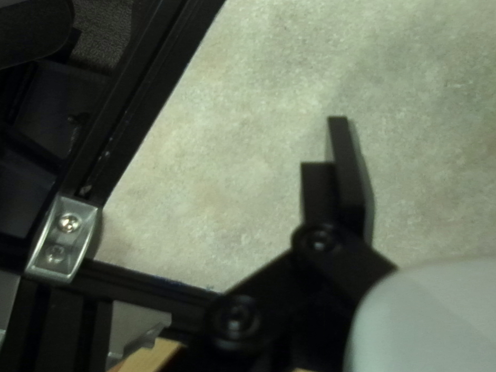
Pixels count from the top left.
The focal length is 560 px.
[request] Is the metal bracket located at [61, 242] too wide for fingers limited to a 5 centimetres opening?
1: No
2: Yes
[reply] 1
[request] Which way, right or left, should the metal bracket be shifted to be centred horizontally in the image?
1: right
2: left
[reply] 1
